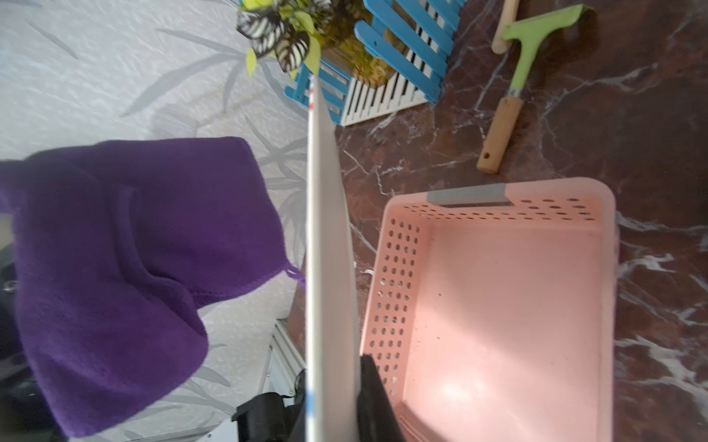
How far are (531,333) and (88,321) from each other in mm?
335

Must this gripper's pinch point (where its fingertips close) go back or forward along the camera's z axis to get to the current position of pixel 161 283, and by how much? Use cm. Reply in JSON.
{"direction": "forward", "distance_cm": 5.9}

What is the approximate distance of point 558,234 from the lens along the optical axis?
23.7cm

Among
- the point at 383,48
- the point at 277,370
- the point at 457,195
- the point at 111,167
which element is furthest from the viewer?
the point at 277,370

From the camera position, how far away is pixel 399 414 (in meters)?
0.326

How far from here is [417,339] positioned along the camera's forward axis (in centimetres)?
33.6

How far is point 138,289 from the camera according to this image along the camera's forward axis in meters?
0.147

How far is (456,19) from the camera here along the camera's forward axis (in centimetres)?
39.4

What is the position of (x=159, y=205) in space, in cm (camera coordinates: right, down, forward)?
(-11.3, -1.0, 15.0)

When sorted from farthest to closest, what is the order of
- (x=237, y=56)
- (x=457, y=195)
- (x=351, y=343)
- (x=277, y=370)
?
(x=277, y=370), (x=237, y=56), (x=457, y=195), (x=351, y=343)

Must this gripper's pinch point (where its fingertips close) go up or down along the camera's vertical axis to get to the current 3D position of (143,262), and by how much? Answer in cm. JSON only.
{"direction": "up", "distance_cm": 2.9}

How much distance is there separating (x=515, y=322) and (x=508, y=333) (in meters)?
0.013

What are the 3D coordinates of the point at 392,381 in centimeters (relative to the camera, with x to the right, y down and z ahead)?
(6.1, 19.4, 32.6)

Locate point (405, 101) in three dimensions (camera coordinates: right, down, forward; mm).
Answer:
(105, -203, 444)

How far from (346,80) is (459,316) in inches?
22.36

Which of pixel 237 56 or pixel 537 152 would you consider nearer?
pixel 537 152

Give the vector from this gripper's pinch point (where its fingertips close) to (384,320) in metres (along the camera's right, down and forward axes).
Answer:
(0.045, 0.068, 0.228)

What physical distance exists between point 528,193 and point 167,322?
270 mm

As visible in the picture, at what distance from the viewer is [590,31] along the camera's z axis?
0.253 meters

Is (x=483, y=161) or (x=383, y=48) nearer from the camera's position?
(x=483, y=161)

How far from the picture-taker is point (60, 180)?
124 mm

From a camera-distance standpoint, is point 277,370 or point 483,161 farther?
point 277,370

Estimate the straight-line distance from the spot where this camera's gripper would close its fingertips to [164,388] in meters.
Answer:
0.130

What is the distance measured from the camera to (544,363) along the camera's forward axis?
0.227 metres

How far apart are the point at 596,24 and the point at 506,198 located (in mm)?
206

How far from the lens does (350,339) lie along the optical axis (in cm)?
7.2

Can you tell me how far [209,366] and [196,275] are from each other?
2.122 ft
